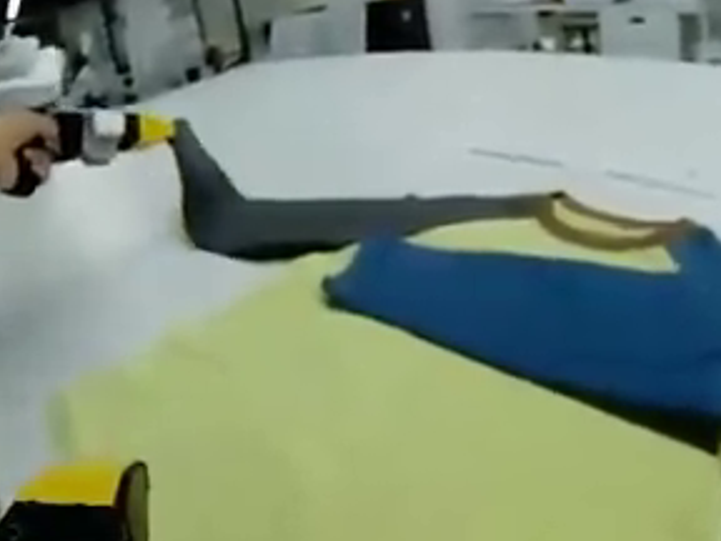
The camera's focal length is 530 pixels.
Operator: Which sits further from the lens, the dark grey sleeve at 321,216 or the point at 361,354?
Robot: The dark grey sleeve at 321,216.
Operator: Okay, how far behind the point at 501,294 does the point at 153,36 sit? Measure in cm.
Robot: 481.5cm.
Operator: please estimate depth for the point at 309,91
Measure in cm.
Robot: 115.7cm.
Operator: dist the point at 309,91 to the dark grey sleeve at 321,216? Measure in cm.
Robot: 74.7cm.
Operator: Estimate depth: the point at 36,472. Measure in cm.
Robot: 27.9cm.
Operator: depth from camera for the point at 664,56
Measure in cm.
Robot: 190.9cm.
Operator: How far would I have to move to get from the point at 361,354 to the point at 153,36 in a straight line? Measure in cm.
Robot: 594.9cm.
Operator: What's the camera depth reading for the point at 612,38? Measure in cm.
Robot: 206.3cm.
